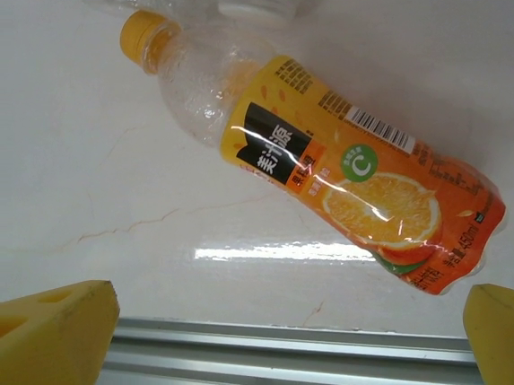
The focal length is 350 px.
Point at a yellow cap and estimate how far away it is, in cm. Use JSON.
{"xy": [140, 25], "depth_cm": 18.1}
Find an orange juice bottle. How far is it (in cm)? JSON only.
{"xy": [409, 204], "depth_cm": 14.8}
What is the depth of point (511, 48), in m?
0.178
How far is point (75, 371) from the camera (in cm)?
7.8
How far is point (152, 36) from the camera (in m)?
0.181
